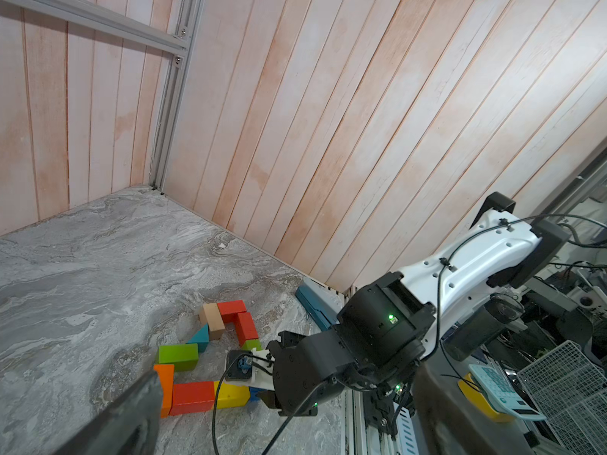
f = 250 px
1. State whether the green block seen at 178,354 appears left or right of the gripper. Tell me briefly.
Left for the green block seen at 178,354.
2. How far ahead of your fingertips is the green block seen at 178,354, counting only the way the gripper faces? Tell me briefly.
The green block seen at 178,354 is 21.9 centimeters ahead.
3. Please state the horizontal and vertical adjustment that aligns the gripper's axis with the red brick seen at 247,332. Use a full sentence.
It's 7.9 centimeters left and 30.2 centimeters down in the gripper's frame.
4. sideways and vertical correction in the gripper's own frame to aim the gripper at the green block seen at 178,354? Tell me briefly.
Go 17.3 centimeters left and 26.0 centimeters down.
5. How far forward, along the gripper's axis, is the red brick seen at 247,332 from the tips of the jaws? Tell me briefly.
The red brick seen at 247,332 is 30.1 centimeters ahead.
